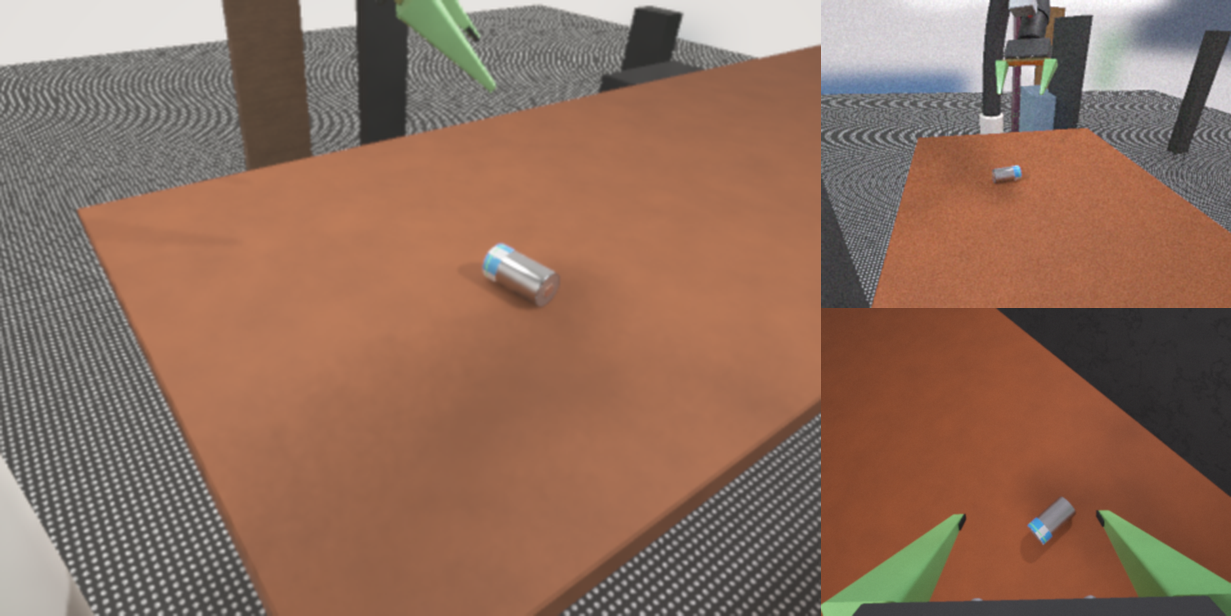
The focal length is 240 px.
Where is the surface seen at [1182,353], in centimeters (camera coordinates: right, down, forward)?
(37.7, -26.3, 59.0)

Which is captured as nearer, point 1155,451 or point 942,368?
point 1155,451

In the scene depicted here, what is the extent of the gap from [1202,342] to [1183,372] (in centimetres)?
8.6

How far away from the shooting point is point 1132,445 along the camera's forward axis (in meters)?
0.392

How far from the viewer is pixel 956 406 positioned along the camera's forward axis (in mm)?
485

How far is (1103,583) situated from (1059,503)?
0.110 meters

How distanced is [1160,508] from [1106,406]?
0.195 meters

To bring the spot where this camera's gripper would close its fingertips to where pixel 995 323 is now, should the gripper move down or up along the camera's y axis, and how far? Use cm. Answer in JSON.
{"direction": "up", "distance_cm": 38.4}

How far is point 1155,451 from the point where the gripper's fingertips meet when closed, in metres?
0.302

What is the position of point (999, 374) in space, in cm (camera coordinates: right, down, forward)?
(-5.7, -18.6, 51.7)

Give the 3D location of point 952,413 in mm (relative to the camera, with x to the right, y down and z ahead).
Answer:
(-144, -93, 477)

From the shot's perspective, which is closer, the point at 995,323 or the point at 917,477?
the point at 917,477

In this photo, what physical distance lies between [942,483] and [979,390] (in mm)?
209

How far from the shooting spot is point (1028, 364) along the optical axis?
52.1 cm

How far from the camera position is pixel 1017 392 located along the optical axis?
1.587 ft

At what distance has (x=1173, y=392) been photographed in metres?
0.672

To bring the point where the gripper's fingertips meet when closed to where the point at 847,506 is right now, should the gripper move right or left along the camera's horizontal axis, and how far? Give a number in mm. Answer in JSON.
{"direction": "left", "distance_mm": 299}

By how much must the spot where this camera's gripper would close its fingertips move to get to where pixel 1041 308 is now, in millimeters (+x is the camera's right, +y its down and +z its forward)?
(60, -654, 823)

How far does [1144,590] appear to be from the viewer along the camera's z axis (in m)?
0.096

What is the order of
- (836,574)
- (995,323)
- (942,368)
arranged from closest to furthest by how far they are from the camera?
(836,574) < (942,368) < (995,323)

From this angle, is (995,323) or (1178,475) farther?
(995,323)

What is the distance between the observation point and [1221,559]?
0.980 feet

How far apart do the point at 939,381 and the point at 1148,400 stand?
0.620 meters

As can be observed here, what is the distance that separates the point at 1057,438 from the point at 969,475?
0.160 m

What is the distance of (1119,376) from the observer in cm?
81.7

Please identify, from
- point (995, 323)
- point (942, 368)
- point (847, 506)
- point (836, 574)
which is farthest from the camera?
point (995, 323)

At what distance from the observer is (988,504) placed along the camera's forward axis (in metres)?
0.375
